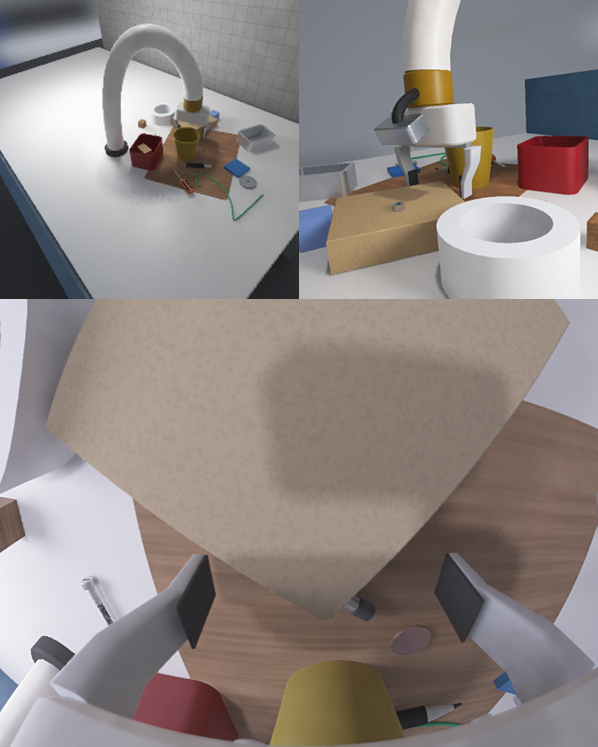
Can you tell how far the bolt @ (89, 587) is from the camera?
Around 12.9 cm.
the camera and the marker @ (423, 714) more than 6.8 cm apart? Yes or no?
Yes.
How far away from the viewer does the coin @ (410, 640) sit?
Around 13.9 cm.
